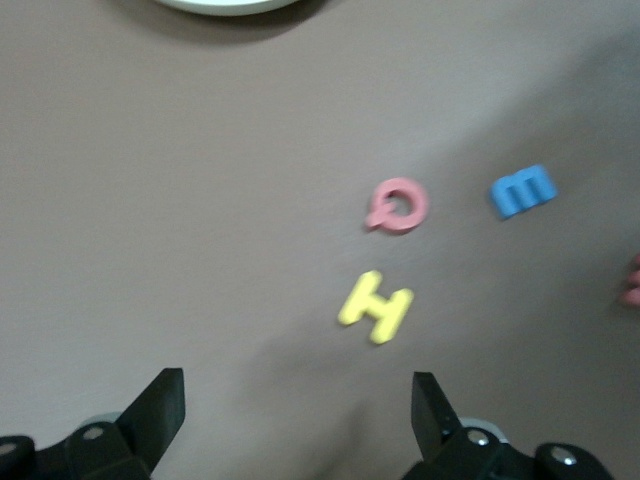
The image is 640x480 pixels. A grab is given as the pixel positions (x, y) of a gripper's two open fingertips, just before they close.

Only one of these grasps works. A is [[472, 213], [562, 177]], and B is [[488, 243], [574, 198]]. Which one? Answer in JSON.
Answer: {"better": "A", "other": "slips"}

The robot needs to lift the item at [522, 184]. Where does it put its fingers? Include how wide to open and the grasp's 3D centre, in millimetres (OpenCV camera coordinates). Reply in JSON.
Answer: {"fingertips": [[500, 163], [536, 226]], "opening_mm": 46, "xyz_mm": [122, -32, 242]}

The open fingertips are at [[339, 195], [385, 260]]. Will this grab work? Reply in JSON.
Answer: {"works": false, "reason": "slips"}

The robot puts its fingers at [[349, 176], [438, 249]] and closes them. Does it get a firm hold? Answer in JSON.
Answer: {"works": true}

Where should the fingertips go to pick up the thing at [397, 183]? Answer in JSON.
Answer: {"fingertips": [[359, 184], [435, 231]]}

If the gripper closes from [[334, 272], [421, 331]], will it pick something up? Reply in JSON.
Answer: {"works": true}

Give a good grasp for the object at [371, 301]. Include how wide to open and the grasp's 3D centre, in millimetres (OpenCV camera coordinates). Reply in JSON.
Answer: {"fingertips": [[334, 285], [413, 331]], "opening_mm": 51, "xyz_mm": [28, 36, 219]}

